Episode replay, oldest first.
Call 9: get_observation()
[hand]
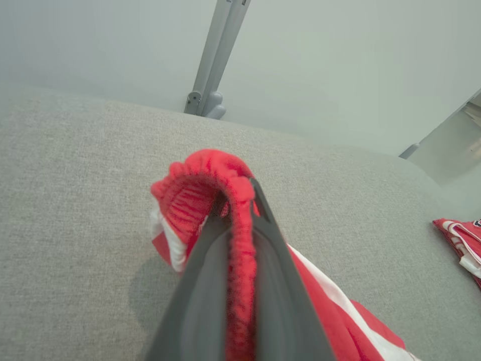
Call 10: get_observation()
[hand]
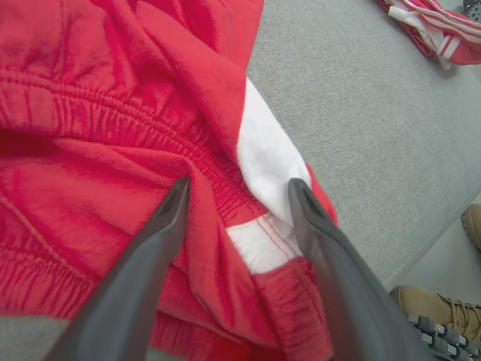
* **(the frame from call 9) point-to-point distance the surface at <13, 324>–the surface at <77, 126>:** 19.6 centimeters
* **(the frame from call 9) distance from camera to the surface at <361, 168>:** 45.7 centimeters
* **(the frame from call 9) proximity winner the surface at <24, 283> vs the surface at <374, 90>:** The surface at <24, 283>
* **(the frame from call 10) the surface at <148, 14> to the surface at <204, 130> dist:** 5.9 centimeters
